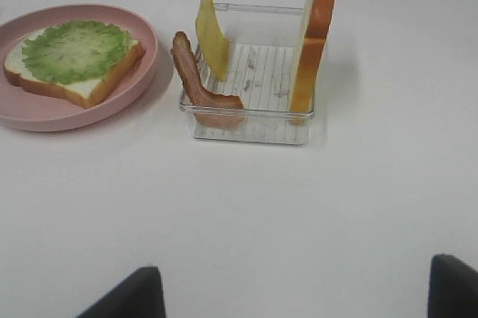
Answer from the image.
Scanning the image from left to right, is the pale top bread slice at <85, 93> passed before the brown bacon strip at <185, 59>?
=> yes
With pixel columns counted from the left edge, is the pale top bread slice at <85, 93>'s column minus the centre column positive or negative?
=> negative
